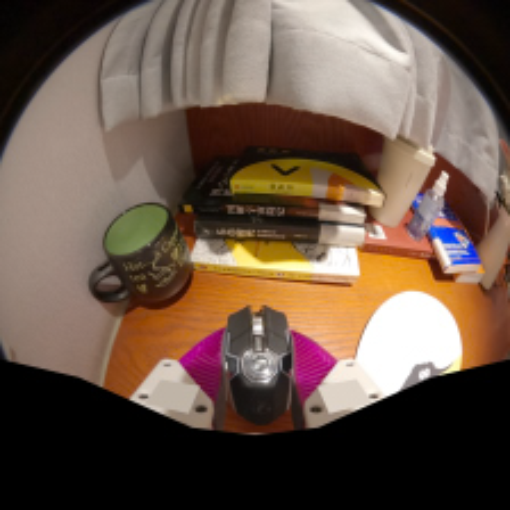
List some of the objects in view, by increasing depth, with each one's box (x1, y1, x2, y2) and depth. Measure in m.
black mug: [89, 203, 191, 305]; 0.158 m
beige cup: [369, 139, 435, 228]; 0.197 m
book: [191, 239, 360, 285]; 0.240 m
book: [194, 214, 364, 246]; 0.248 m
book: [180, 157, 367, 223]; 0.257 m
book: [230, 146, 385, 207]; 0.259 m
book: [360, 212, 435, 260]; 0.263 m

